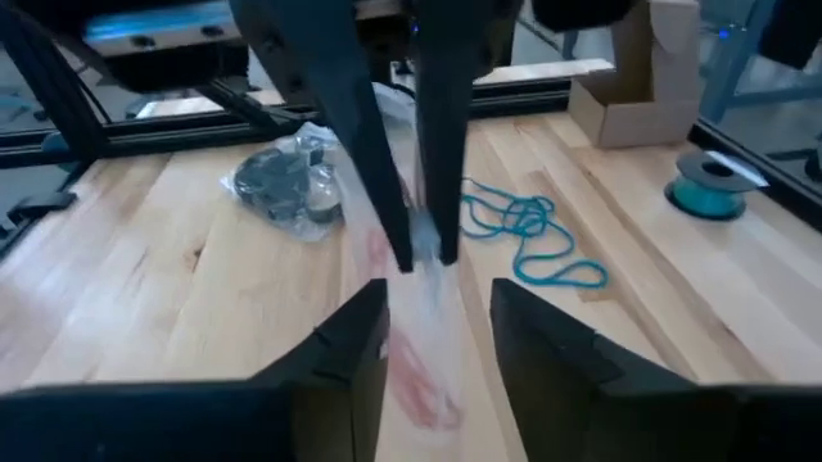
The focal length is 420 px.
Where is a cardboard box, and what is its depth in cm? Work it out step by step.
Position in the image: (644, 123)
Edges: (590, 73), (698, 73)
Apparent size = 698 - 590 = 108 px
Real size ≈ 12.6 cm
Distance = focal length * real size / apparent size = 420 * 12.6 / 108 = 49.0 cm
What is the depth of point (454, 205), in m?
0.11
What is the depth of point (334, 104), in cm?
10.6
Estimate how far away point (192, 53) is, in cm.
14.5
